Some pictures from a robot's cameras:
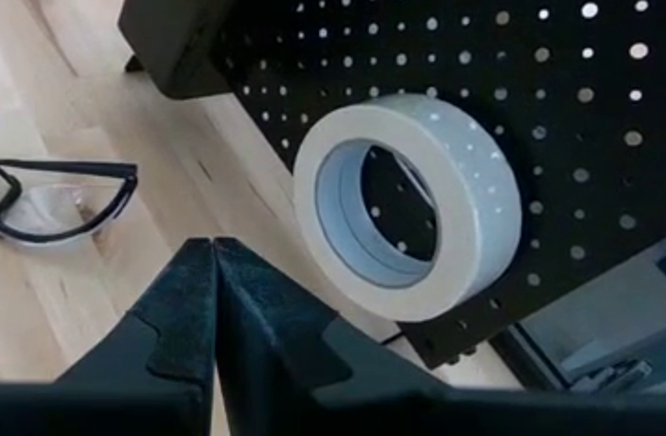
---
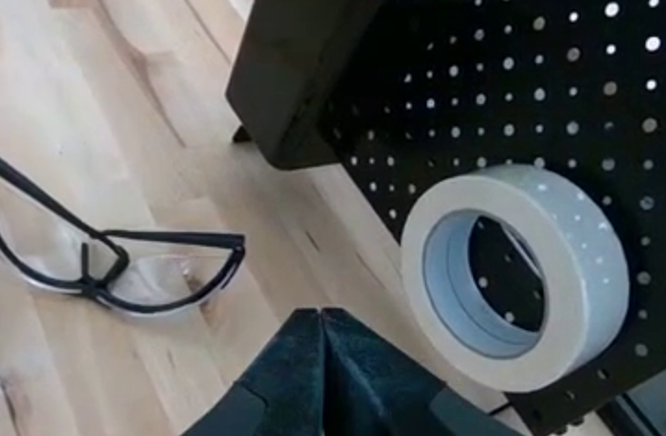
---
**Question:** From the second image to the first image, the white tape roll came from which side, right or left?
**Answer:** right

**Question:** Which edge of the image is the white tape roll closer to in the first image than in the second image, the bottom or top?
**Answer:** top

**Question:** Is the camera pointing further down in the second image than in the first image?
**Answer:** no

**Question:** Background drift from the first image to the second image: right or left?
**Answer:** right

